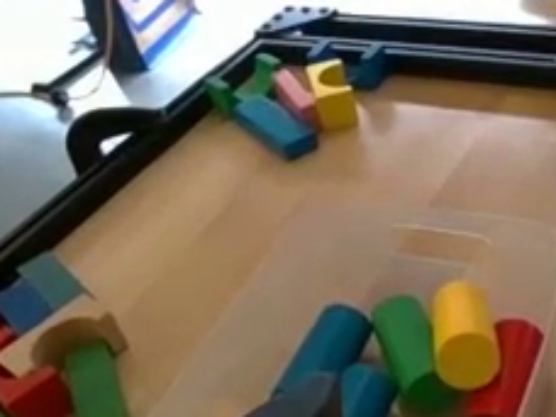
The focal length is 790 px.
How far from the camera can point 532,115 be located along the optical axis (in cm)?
58.8

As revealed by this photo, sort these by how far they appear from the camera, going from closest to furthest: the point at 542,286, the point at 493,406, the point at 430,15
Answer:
the point at 493,406 < the point at 542,286 < the point at 430,15

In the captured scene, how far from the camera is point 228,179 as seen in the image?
612 millimetres

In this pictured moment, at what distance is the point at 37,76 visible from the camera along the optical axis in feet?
10.724

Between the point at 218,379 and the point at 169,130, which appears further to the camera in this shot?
the point at 169,130

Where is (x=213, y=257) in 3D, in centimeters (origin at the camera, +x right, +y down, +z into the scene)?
(-4.1, 3.3, 53.7)

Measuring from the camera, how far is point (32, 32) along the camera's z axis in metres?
3.643

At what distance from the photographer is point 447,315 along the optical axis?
371mm

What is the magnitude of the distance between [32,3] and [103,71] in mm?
1000

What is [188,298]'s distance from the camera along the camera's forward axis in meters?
0.507

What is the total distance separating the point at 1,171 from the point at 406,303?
8.133 feet

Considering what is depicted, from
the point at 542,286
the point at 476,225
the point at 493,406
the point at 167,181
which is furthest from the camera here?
the point at 167,181

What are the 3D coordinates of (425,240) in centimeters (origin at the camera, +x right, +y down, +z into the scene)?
(9.5, 2.0, 49.9)

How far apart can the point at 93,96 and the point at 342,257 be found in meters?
2.637

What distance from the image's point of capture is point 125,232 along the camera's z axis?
0.583 meters

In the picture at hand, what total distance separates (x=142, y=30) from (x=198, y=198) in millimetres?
2627

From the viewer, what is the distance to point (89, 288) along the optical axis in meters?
0.516

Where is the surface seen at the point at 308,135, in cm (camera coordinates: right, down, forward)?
(2.5, -5.5, 61.2)

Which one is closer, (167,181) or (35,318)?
(35,318)

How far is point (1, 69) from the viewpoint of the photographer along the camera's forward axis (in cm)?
339.3

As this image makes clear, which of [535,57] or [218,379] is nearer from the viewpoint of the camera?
[218,379]

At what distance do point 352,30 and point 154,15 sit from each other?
2525 millimetres

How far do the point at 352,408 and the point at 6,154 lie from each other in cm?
261.2
